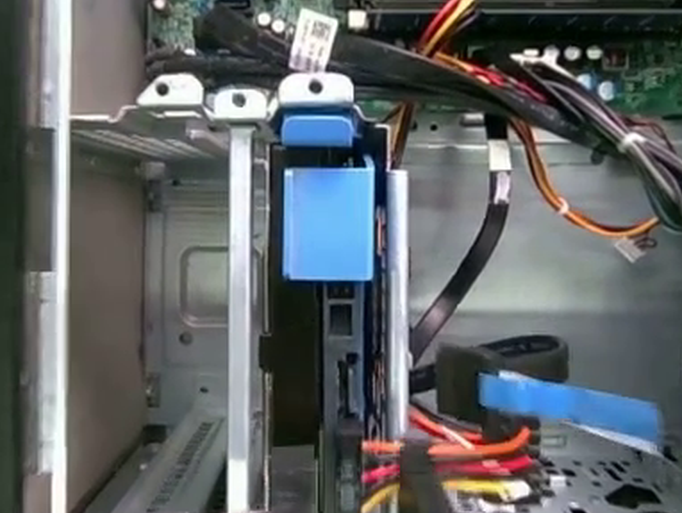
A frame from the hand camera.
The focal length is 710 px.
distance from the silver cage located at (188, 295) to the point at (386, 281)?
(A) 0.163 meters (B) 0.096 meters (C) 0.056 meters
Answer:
(A) 0.163 meters
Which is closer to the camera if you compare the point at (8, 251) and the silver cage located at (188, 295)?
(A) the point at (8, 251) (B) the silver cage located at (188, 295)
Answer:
(A) the point at (8, 251)
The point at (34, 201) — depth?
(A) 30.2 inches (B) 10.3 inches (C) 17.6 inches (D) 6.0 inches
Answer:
(D) 6.0 inches
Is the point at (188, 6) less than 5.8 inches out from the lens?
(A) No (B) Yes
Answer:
(A) No
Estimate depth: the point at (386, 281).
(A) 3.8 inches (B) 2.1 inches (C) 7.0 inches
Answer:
(C) 7.0 inches
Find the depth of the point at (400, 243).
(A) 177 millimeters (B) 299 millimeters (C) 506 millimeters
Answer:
(A) 177 millimeters
